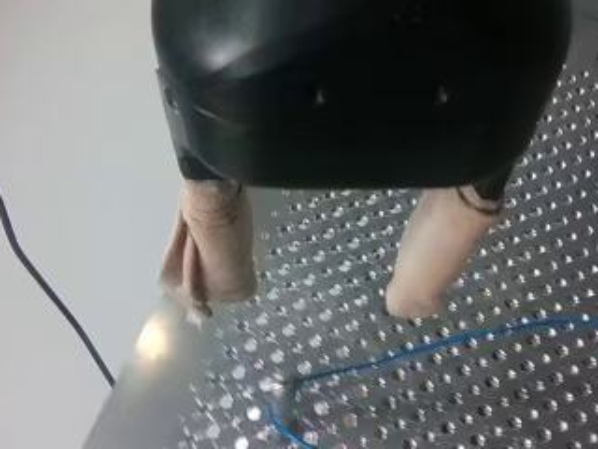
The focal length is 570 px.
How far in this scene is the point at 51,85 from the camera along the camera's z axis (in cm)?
48.2

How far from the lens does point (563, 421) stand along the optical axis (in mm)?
375

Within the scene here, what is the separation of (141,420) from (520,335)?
0.866ft

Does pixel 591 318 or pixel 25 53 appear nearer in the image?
pixel 591 318

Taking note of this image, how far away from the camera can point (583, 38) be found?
0.52 metres

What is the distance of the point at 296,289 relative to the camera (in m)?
0.41

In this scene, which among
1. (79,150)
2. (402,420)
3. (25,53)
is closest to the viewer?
(402,420)

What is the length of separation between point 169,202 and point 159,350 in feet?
0.38

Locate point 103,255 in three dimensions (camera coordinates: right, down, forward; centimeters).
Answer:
(-14.3, 2.3, 41.6)

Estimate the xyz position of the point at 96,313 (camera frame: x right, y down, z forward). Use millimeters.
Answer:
(-143, 62, 398)

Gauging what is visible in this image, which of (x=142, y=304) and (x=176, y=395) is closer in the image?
(x=176, y=395)

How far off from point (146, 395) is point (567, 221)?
0.34 meters

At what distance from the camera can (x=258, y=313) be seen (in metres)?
0.40

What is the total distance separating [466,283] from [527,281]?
0.05 m

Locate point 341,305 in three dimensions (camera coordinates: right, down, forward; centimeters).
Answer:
(3.0, 5.8, 40.3)

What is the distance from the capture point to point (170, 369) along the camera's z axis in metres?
0.38

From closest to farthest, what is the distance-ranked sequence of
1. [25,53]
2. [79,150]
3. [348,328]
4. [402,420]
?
[402,420], [348,328], [79,150], [25,53]

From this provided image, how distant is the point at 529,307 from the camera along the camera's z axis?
1.339ft

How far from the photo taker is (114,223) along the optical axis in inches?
16.83

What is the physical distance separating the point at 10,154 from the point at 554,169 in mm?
433

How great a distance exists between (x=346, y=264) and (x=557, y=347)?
0.16 m

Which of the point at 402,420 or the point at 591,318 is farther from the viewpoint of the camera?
the point at 591,318

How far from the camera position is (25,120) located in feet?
1.53
